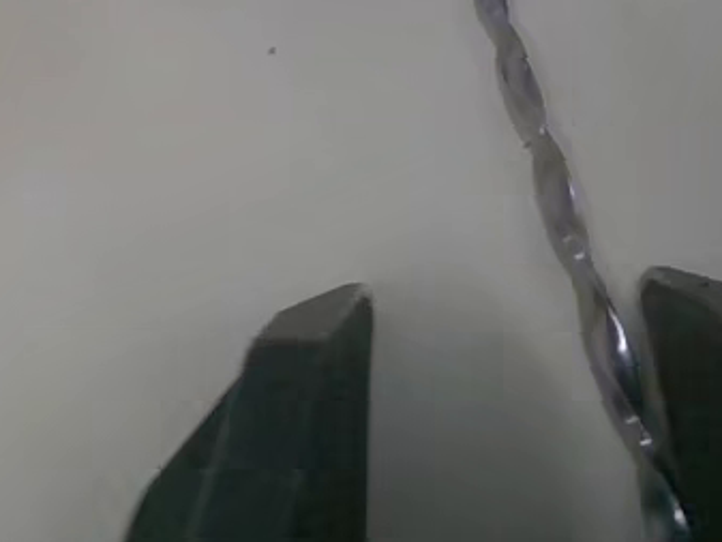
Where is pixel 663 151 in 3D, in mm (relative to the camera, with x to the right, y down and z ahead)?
(42, -17, 113)

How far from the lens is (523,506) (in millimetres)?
91

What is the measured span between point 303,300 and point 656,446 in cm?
4.5

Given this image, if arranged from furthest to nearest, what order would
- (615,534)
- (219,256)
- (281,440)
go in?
(219,256) > (615,534) > (281,440)

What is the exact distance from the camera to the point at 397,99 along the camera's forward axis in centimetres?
12.2

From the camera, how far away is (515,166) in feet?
0.37

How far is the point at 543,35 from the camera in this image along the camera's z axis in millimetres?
126

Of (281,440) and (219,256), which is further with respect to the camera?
(219,256)

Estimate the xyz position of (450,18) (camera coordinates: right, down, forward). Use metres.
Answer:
(0.014, -0.040, 0.129)

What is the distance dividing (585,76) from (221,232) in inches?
2.25

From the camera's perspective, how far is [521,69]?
0.12m

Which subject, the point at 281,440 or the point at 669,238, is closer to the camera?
the point at 281,440

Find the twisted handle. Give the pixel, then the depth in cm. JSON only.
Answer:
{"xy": [498, 39], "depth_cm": 12.6}

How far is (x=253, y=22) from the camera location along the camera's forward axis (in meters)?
0.13

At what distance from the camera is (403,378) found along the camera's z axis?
100 mm

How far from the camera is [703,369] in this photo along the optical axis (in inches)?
3.03

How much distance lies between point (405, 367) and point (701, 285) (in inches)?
1.38

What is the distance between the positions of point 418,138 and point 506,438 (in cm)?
4.5
